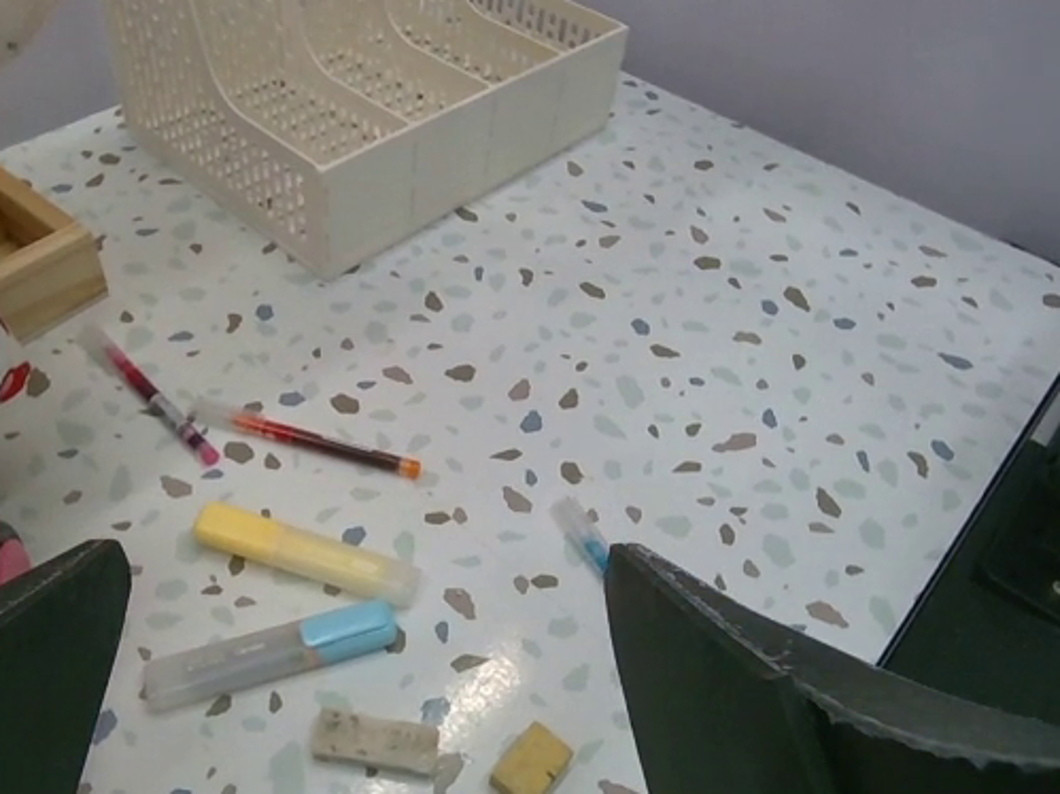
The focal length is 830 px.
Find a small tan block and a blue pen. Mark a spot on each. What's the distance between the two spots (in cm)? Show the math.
Small tan block: at (536, 761), depth ~ 35.7 cm
Blue pen: at (243, 661), depth ~ 37.8 cm
Offset across the image ~ 13.6 cm
Depth offset = 37.8 - 35.7 = 2.1 cm
Straight-line distance = sqrt(offset across the image**2 + depth offset**2) = sqrt(13.6**2 + 2.1**2) = 13.8 cm
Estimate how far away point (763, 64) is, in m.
0.755
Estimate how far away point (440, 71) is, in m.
0.742
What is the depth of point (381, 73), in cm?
77.0
